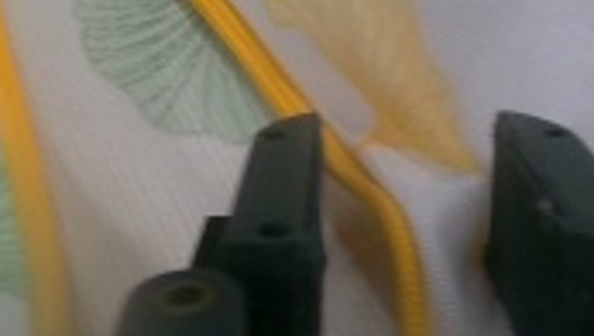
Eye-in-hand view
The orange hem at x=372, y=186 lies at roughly 9.6 cm from the camera.
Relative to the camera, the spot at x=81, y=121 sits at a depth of 12.2 cm.
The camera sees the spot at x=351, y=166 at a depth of 9.8 cm.
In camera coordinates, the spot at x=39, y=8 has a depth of 13.2 cm.
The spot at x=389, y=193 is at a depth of 9.5 cm.
